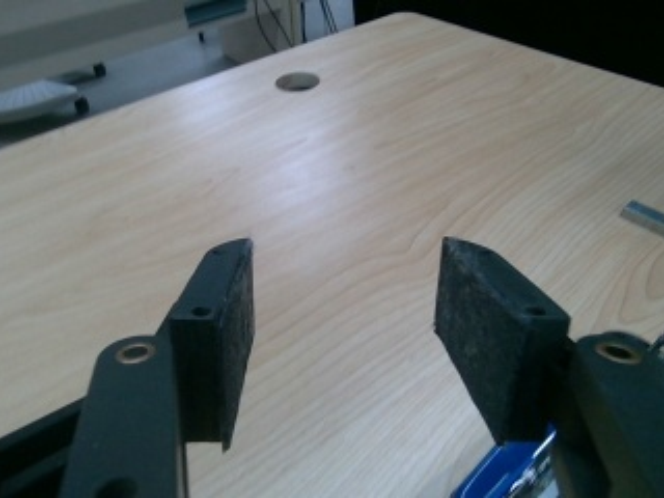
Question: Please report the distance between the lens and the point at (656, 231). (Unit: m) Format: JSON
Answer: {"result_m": 0.310}

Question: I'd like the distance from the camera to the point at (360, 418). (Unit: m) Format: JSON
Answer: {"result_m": 0.223}

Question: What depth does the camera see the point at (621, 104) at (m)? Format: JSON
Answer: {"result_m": 0.434}

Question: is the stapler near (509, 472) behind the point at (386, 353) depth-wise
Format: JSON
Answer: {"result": false}

